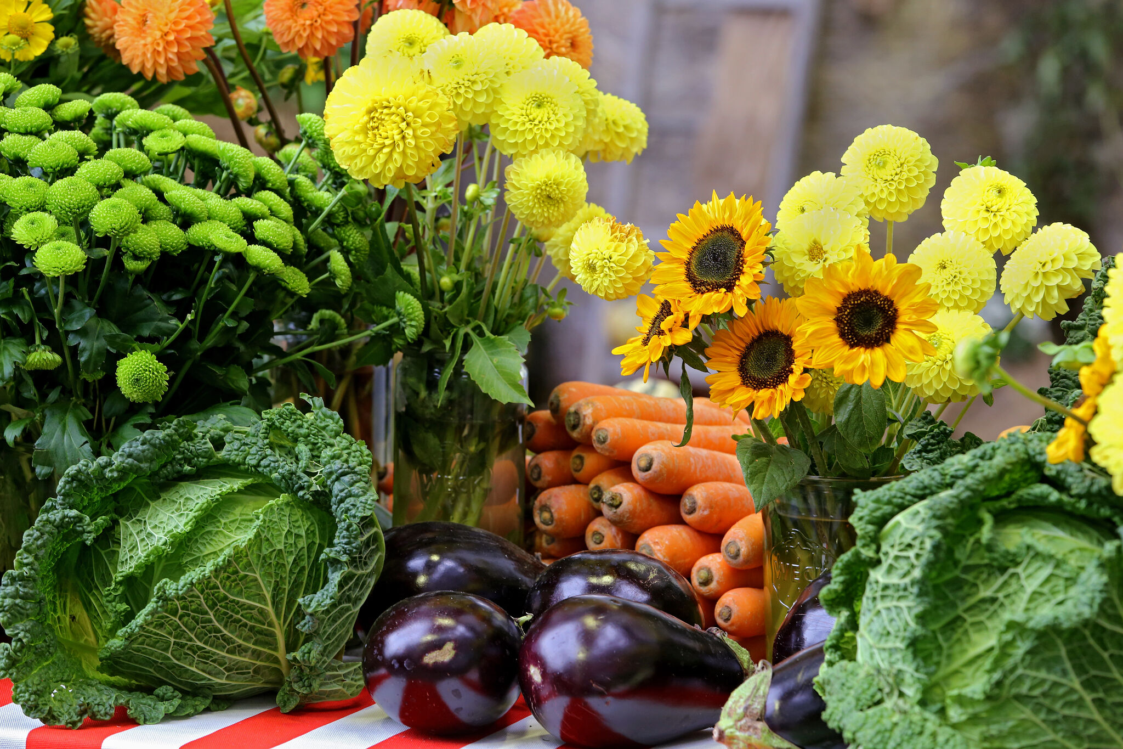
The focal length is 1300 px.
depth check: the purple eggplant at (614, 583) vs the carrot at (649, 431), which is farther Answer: carrot
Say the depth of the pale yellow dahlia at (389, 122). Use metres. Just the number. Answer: 0.943
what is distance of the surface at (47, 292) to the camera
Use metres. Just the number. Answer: 0.950
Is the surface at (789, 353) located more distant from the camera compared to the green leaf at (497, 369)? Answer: Nope
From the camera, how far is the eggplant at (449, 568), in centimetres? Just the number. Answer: 96.9
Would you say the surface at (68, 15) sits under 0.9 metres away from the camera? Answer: Nope
